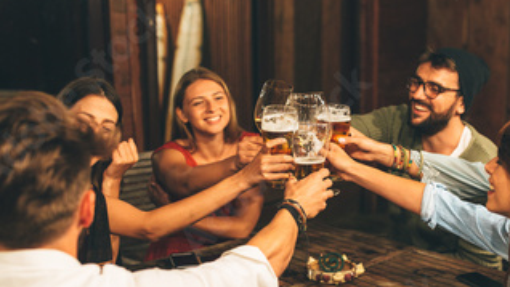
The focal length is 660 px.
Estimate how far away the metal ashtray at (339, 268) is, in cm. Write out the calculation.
Opposite edges: (306, 268), (364, 268)
True size ≈ 23.4 cm
Size in the image = 364 − 306 = 58 px
Distance = focal length × true size / size in the image = 660 × 23.4 / 58 = 266.3 cm
